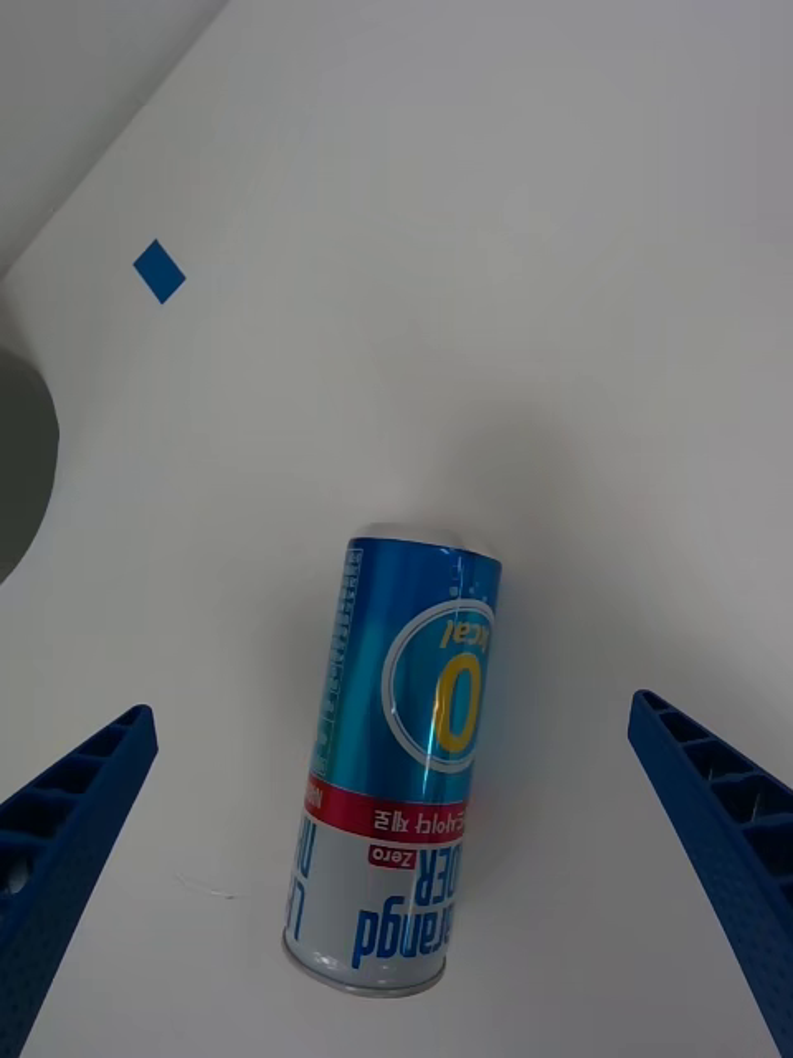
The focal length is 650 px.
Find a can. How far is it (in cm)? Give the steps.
Position in the image: (407, 744)
Endpoints: (356, 993), (427, 542)
Span in the image = √((427 - 356)² + (993 - 542)²) = 457 px
Real span ≈ 12.8 cm
Distance from the camera = focal length · real span / span in the image = 650 · 12.8 / 457 = 18.2 cm
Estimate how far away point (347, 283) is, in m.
0.290
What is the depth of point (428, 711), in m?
0.190
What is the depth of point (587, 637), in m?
0.221
